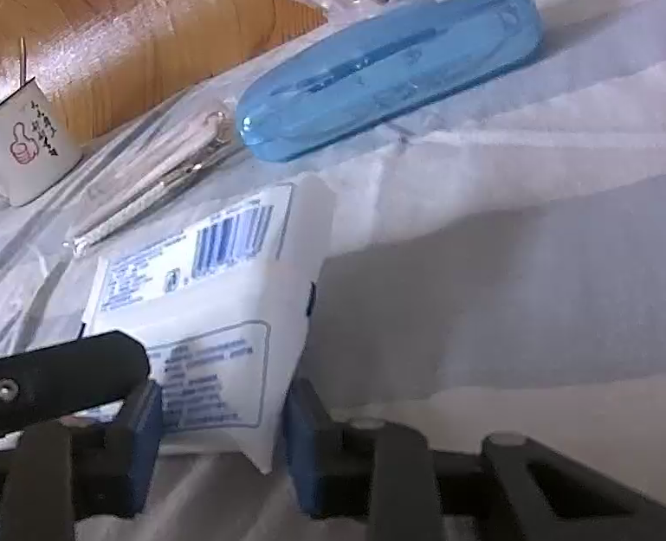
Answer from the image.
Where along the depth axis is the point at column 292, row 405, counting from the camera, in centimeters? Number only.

12.2

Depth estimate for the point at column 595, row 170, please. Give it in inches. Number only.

6.7

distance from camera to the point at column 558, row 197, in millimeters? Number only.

172

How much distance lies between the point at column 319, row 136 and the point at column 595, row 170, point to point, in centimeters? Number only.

13.0

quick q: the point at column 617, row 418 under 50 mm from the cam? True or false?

false

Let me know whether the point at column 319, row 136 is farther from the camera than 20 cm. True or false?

true

